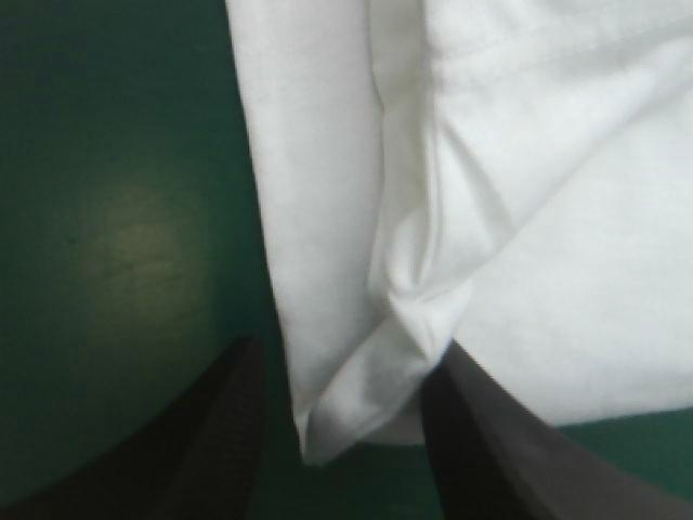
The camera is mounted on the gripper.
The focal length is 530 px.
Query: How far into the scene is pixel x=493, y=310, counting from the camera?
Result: 12.6 cm.
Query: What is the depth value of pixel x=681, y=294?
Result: 12.8 cm.
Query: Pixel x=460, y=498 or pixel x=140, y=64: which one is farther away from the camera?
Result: Pixel x=140, y=64.
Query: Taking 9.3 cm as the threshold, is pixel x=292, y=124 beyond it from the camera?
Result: Yep.
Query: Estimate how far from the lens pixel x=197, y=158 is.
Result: 13.4 cm.
